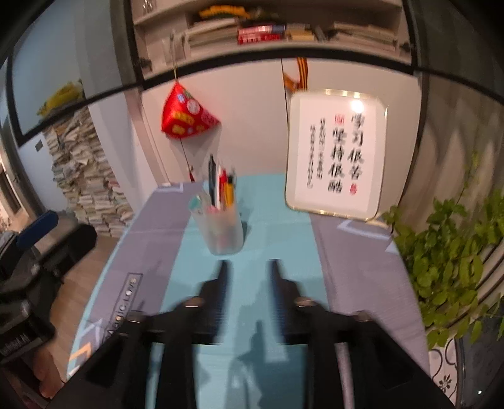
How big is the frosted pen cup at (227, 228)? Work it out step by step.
True size ~ 6.6 cm
Edge pixels: (201, 234), (242, 226)
Size in the image = sqrt((242 - 201)**2 + (234 - 226)**2) = 42 px
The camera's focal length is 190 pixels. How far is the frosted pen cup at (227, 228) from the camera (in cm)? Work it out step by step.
Depth = focal length * true size / size in the image = 190 * 6.6 / 42 = 29.9 cm
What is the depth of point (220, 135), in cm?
64.3
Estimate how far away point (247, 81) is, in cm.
50.8
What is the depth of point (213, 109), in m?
0.579
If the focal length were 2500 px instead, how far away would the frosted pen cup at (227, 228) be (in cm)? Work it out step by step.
Depth = focal length * true size / size in the image = 2500 * 6.6 / 42 = 392.9 cm
